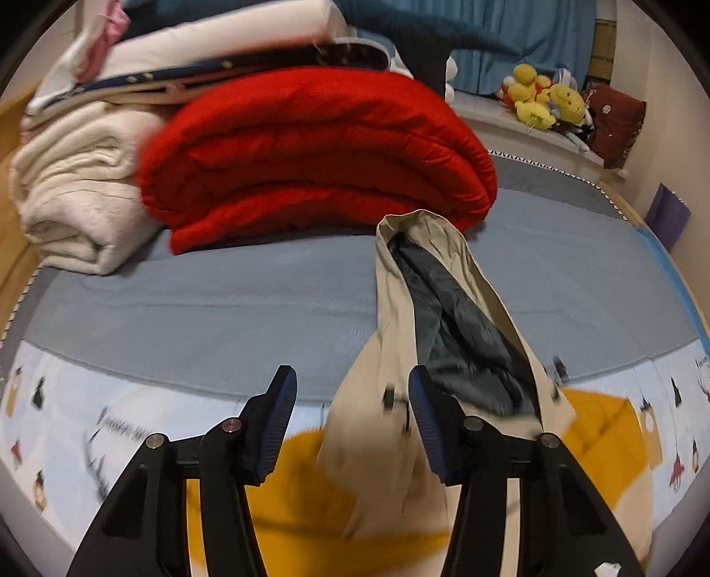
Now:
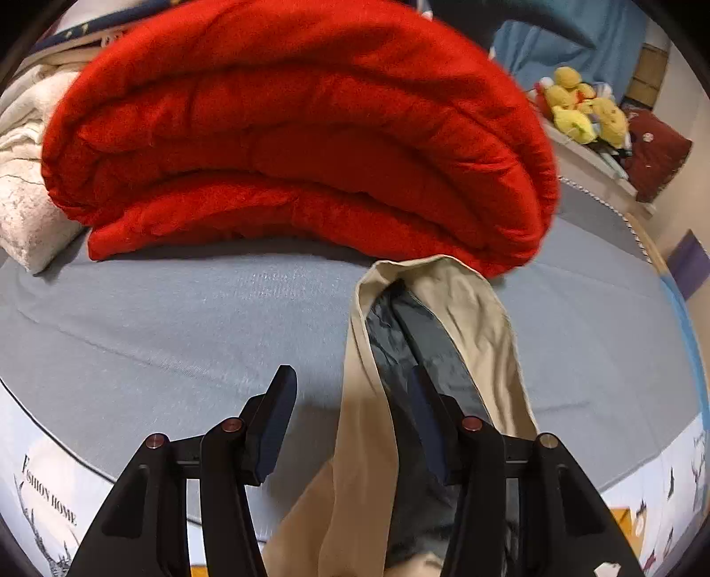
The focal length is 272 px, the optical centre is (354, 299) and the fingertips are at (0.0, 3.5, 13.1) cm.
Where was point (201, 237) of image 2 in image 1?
[264, 228]
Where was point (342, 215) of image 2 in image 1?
[362, 201]
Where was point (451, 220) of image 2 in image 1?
[426, 196]
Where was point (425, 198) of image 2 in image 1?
[409, 185]
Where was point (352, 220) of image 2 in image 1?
[368, 204]
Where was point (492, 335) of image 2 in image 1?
[456, 248]
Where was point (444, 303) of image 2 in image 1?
[427, 239]
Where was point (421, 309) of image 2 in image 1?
[416, 246]
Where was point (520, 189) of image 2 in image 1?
[459, 169]
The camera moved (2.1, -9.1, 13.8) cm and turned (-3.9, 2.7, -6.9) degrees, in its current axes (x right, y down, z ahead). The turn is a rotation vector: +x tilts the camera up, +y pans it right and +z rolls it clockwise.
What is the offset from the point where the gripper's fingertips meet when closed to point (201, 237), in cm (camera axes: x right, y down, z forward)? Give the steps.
Same point in image 1: (264, 228)
Lens distortion: too large to triangulate
Estimated depth ≈ 23.9 cm
Right of the camera ≈ -15.4 cm
Down from the camera ≈ -6.3 cm
Offset = (right, down, depth) − fingertips = (-15.4, -6.3, 23.9) − (0.0, 3.5, 13.1) = (-15.4, -9.8, 10.8) cm
Would the fingertips close on that exact spot? no
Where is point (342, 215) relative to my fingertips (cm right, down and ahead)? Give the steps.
Same point in image 1: (362, 201)
Lens distortion: too large to triangulate
Estimated depth ≈ 22.6 cm
Right of the camera ≈ -1.0 cm
Down from the camera ≈ -7.3 cm
Offset = (right, down, depth) − fingertips = (-1.0, -7.3, 22.6) − (0.0, 3.5, 13.1) = (-1.0, -10.8, 9.5) cm
Would the fingertips close on that exact spot? no
